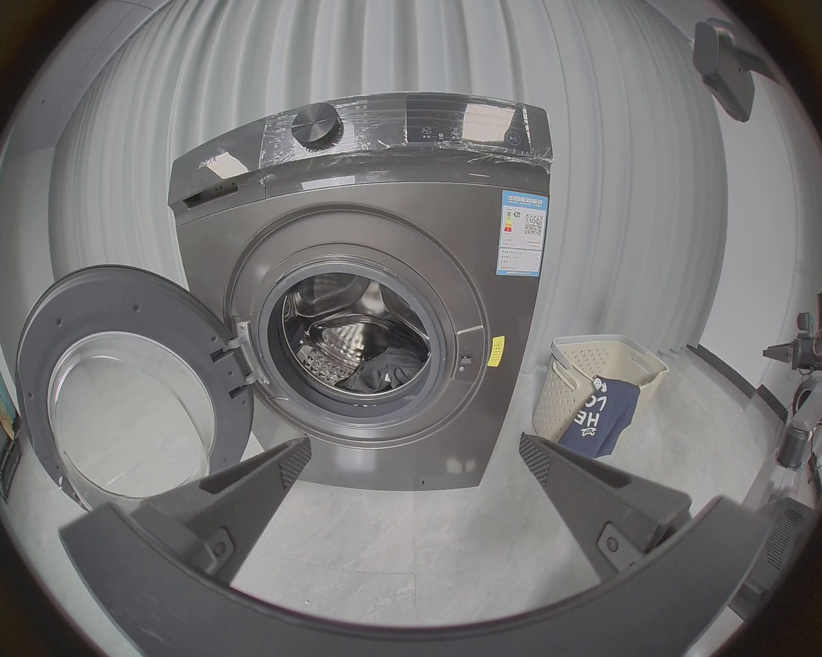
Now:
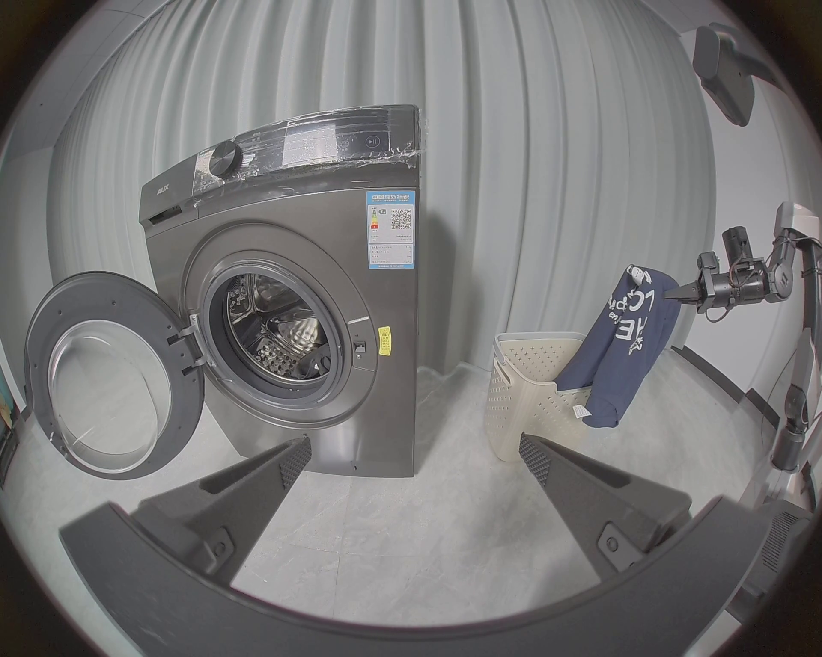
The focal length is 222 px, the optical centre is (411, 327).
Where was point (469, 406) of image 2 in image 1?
[515, 410]
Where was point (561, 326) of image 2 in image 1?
[595, 327]
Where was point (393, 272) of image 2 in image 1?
[519, 279]
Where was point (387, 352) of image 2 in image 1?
[495, 363]
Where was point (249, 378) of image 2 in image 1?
[309, 395]
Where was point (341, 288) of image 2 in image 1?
[458, 294]
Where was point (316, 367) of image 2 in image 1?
[387, 379]
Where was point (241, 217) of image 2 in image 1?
[335, 201]
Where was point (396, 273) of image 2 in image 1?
[522, 280]
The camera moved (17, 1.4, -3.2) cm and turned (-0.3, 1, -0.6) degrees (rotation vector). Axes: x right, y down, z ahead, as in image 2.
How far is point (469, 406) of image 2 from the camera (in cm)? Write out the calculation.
In image 1: (515, 410)
Lens distortion: too large to triangulate
Estimated depth ≈ 86.4 cm
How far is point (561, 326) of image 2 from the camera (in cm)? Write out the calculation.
In image 1: (595, 327)
Lens distortion: too large to triangulate
Estimated depth ≈ 96.9 cm
